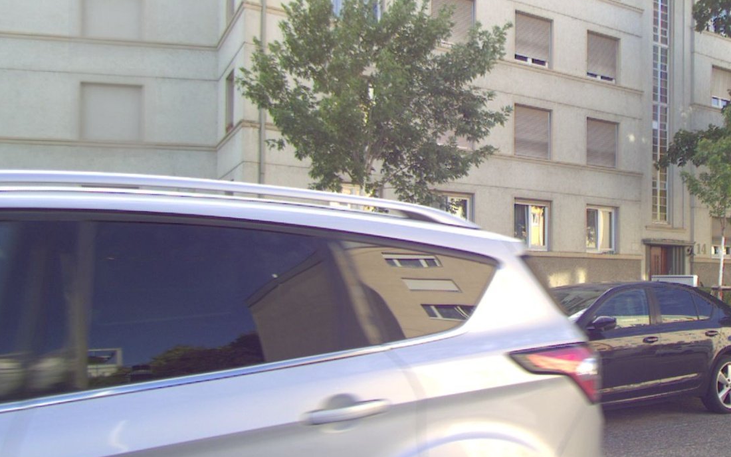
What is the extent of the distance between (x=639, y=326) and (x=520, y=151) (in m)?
19.7

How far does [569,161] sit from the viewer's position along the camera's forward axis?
880 inches

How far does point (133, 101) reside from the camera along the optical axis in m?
21.7

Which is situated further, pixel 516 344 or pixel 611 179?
pixel 611 179

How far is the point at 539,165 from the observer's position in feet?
71.6

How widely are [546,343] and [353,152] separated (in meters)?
8.73

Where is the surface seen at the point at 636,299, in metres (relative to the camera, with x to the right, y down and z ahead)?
(1.09, 0.27, 2.51)

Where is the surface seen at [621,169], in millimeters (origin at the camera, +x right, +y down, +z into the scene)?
(9422, -2155, 23276)

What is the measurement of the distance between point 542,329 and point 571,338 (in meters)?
0.12

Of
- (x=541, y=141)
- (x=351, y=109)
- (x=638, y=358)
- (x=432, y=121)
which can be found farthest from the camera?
(x=541, y=141)

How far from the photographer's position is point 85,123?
21.5 m

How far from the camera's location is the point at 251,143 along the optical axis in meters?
18.1

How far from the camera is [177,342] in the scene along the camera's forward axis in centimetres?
295

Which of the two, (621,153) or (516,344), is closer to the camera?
(516,344)

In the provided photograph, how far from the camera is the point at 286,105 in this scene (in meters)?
9.72

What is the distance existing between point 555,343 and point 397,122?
8784 mm

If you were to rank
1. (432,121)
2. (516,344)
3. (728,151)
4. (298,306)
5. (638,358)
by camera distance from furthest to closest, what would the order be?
(728,151)
(432,121)
(638,358)
(516,344)
(298,306)

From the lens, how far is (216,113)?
21.0 meters

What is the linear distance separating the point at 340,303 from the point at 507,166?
65.6 ft

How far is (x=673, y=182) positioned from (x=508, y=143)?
8.31 meters

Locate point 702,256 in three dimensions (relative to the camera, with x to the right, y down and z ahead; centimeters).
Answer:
(1368, 103, 2493)

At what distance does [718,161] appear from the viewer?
1389cm

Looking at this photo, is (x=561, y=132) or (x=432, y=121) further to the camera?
(x=561, y=132)
